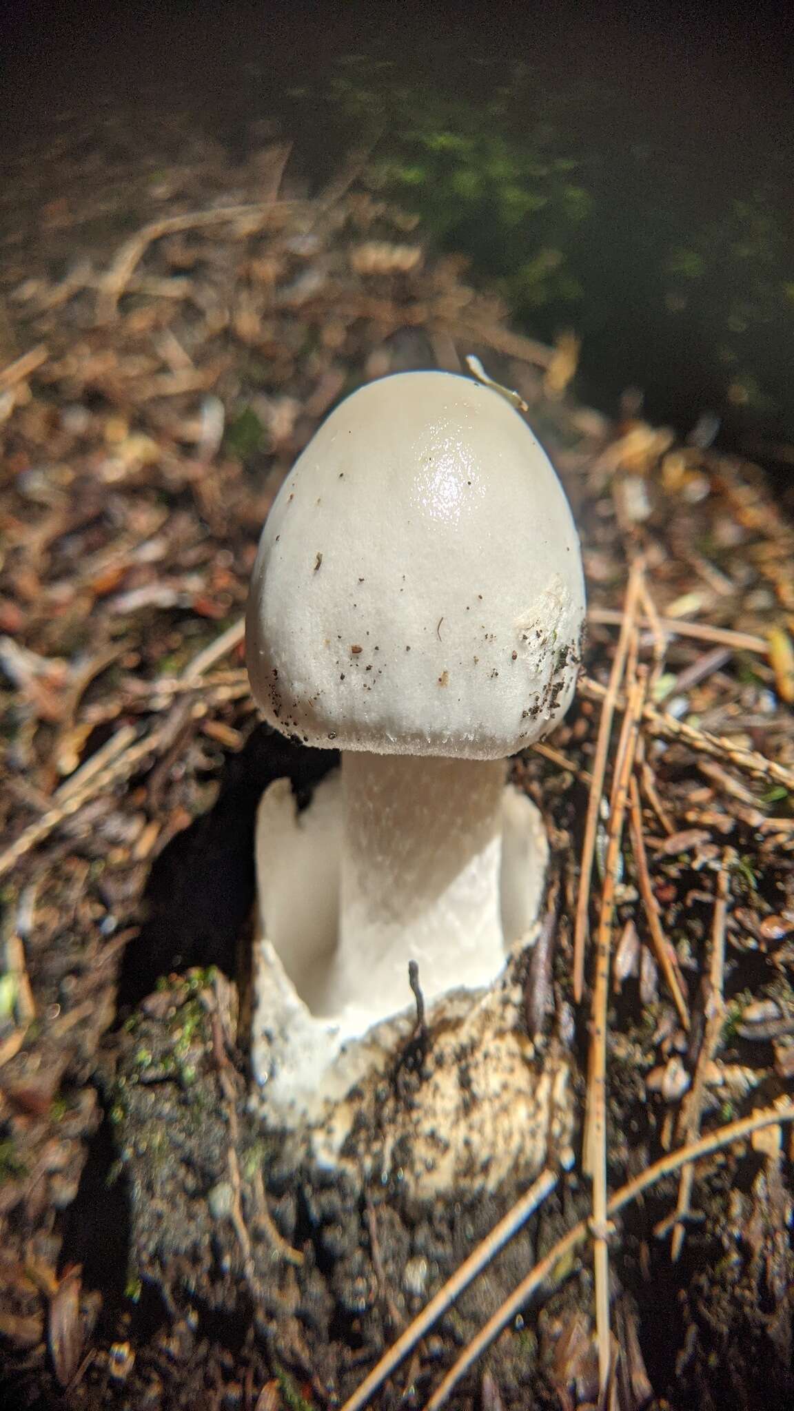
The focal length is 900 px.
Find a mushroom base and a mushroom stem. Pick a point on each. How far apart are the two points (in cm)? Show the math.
Mushroom base: pixel (393, 1051), depth ≈ 12.5 cm
Mushroom stem: pixel (415, 882), depth ≈ 13.5 cm
Offset in the image plane ≈ 2.2 cm
Depth offset = 13.5 - 12.5 = 1.0 cm
Straight-line distance = √(offset in the image plane² + depth offset²) = √(2.2² + 1.0²) = 2.4 cm
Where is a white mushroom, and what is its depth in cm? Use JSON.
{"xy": [417, 672], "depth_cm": 10.0}
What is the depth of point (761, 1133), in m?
0.111
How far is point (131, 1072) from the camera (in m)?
0.132
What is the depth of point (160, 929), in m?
0.150
